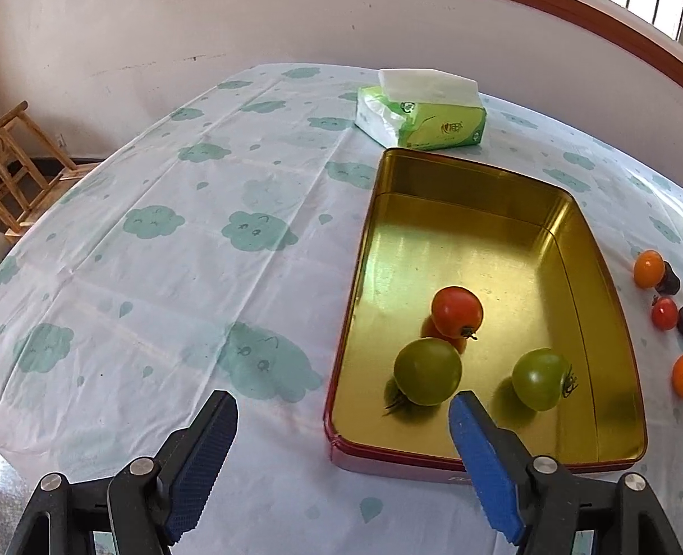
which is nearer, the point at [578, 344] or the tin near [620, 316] The tin near [620, 316].
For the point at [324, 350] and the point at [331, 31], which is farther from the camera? The point at [331, 31].
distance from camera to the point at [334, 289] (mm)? Around 235 mm.
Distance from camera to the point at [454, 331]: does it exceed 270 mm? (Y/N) N.
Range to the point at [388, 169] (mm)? Around 278 mm.
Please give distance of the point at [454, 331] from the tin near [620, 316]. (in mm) Around 116 mm.
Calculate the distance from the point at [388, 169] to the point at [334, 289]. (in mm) Around 116 mm.
